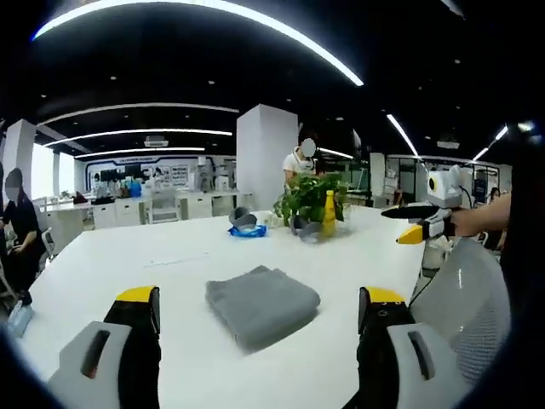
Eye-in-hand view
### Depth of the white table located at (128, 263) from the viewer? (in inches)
17.6

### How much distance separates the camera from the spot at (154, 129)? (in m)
4.017

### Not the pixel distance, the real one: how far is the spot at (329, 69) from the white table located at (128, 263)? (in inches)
131.7

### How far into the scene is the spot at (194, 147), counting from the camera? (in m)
5.619

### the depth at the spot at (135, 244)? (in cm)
61.6

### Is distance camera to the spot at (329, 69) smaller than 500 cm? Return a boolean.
true

